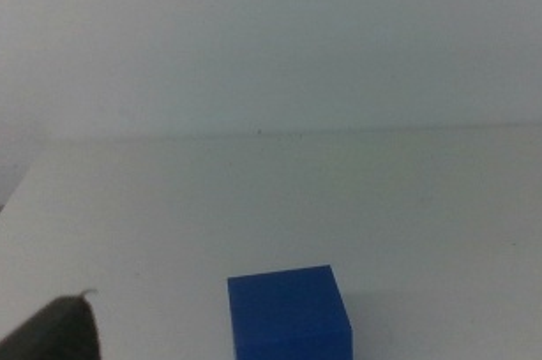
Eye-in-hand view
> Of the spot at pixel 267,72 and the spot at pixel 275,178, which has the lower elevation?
the spot at pixel 275,178
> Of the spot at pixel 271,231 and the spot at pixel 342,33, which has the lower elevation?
the spot at pixel 271,231
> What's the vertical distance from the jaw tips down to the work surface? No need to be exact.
188 millimetres
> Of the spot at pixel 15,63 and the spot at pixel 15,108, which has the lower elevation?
the spot at pixel 15,108
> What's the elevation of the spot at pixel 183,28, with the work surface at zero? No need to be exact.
91 millimetres
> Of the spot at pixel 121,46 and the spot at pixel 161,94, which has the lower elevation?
the spot at pixel 161,94
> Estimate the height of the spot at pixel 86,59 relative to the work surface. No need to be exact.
69 millimetres
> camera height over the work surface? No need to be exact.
268 millimetres
